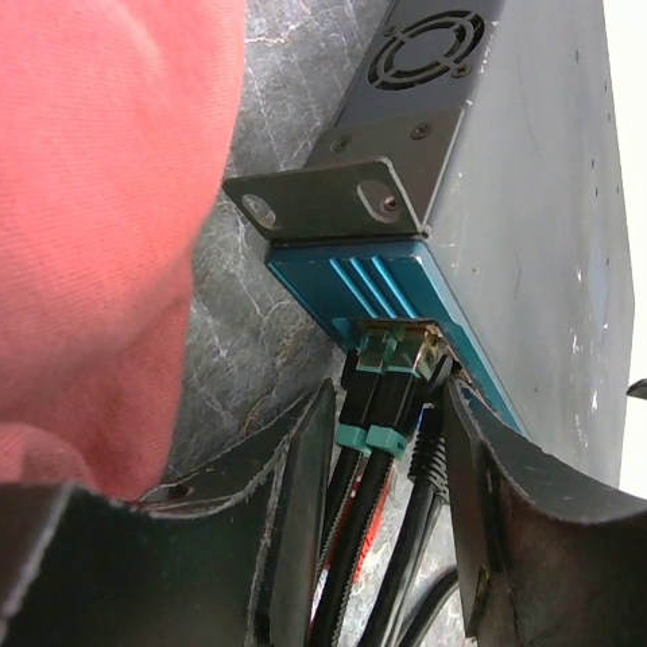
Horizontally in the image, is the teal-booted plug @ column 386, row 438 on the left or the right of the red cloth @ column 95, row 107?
Right.
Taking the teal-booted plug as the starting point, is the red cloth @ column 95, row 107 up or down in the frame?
Up.
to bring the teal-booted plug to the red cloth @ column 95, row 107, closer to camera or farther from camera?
Closer.
